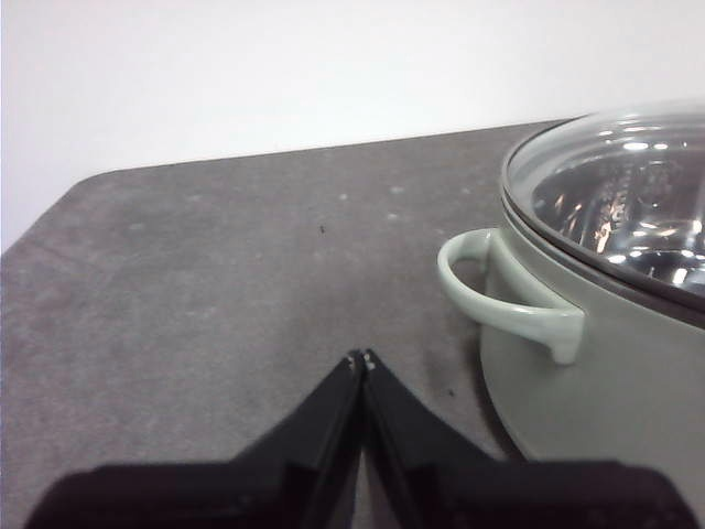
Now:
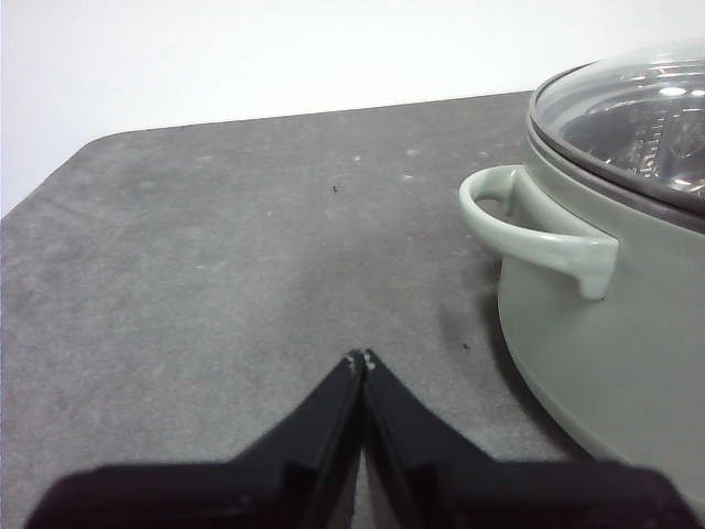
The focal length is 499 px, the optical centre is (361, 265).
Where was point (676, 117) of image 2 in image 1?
[643, 169]
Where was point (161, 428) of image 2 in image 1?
hidden
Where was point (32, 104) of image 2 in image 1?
[21, 145]
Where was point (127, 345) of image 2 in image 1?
[119, 398]
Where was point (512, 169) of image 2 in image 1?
[487, 232]
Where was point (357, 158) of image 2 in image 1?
[343, 196]
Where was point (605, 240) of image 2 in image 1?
[572, 312]
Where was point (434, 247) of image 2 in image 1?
[419, 289]
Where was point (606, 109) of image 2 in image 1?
[573, 167]
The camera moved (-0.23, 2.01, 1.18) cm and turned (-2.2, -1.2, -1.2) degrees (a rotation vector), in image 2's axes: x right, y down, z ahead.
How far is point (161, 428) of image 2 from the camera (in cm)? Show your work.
Match in image 1: hidden, so can't triangulate
Estimated depth ~ 27.4 cm
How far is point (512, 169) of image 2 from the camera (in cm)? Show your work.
Match in image 1: (487, 232)
Lens distortion: small
With the camera's turn undone = (487, 232) rotated by (2.2, 1.2, 1.2) degrees = (499, 215)
Disparity in y = 215 - 169 = 46 px
Pixels from centre = 215 - 265 = -50 px
Depth = (focal length * move down - pixels from centre * move ahead) / disparity = (499 * 2.01 - (-50) * 1.18) / 46 = (1002.99 - (-59)) / 46 = 1061.99 / 46 = 23.1 cm
